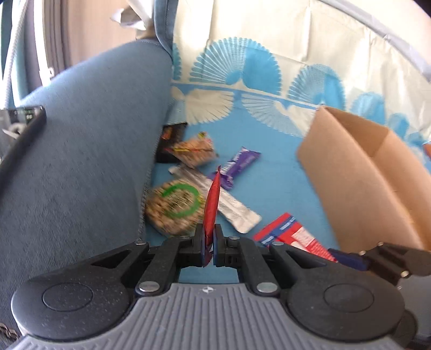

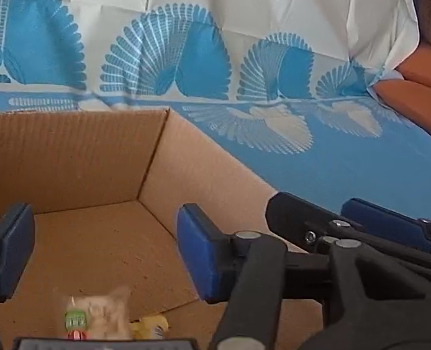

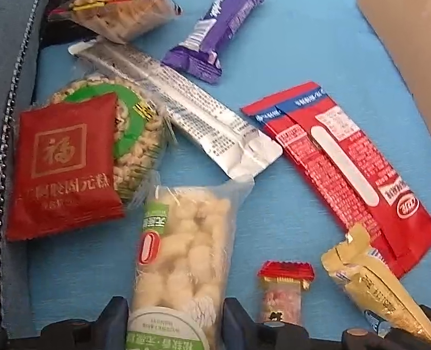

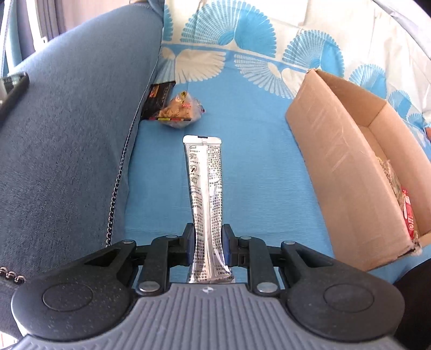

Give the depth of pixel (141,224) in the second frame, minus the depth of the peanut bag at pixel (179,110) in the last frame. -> 132 mm
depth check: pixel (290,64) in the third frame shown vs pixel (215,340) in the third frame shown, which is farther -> pixel (290,64) in the third frame shown
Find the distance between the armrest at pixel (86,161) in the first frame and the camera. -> 119 mm
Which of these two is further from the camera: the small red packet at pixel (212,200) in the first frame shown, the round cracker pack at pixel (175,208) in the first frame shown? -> the round cracker pack
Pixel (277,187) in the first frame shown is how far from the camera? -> 336 mm
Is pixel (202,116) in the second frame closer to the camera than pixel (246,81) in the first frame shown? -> no
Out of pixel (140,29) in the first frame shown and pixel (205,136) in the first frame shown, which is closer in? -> pixel (205,136) in the first frame shown
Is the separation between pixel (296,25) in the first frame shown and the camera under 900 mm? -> yes
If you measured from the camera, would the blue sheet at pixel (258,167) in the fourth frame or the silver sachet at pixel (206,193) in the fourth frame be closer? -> the silver sachet
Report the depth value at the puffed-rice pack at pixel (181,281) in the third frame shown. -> 152 mm
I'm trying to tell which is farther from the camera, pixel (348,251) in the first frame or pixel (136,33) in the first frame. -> pixel (136,33) in the first frame
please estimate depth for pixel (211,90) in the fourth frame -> 409 mm
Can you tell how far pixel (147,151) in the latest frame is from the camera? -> 301 mm
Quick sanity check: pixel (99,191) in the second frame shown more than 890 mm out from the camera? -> no
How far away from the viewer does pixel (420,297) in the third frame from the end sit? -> 83 mm
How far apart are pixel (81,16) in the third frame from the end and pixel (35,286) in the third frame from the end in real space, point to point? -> 420 mm
